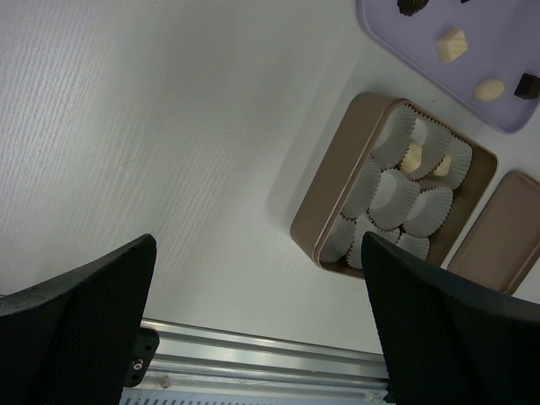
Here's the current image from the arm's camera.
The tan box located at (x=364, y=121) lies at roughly 337 millimeters from the camera.
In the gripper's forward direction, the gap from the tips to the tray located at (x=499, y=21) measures 318 millimeters.
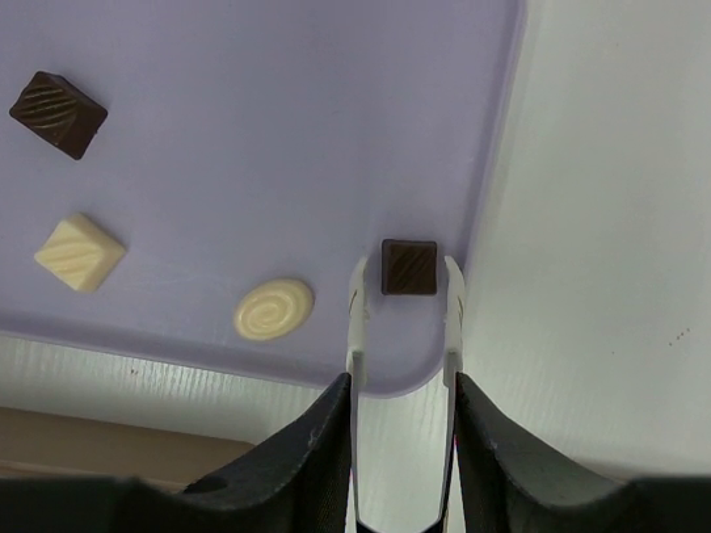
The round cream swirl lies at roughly 238 millimeters from the camera.
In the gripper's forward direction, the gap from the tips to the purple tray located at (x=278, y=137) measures 138 millimeters.
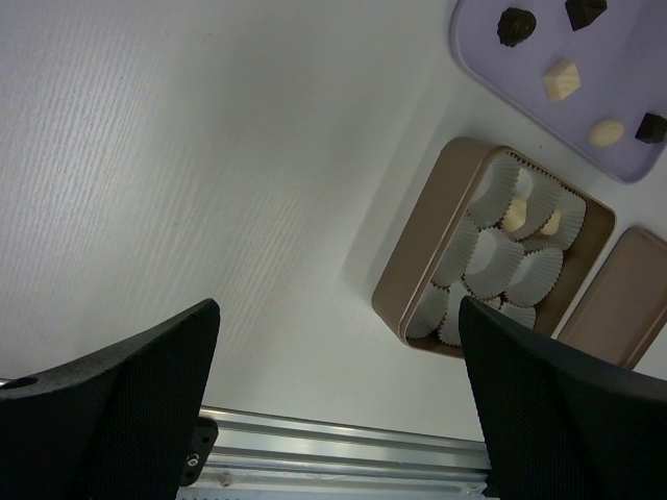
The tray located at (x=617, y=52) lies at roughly 385 millimeters from the camera.
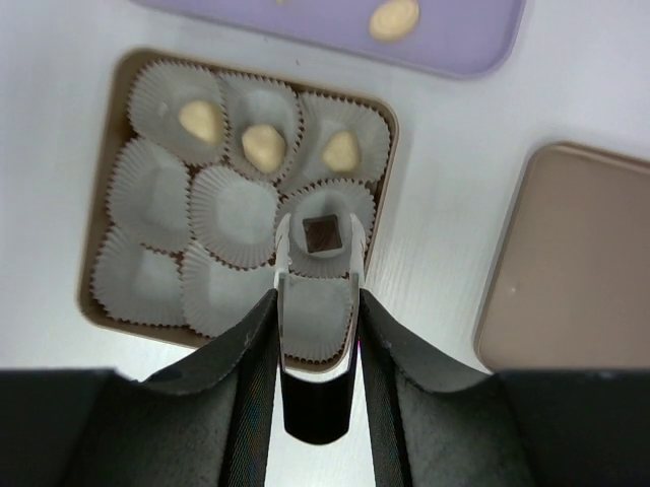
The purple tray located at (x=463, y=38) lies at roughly 292 millimeters from the camera.
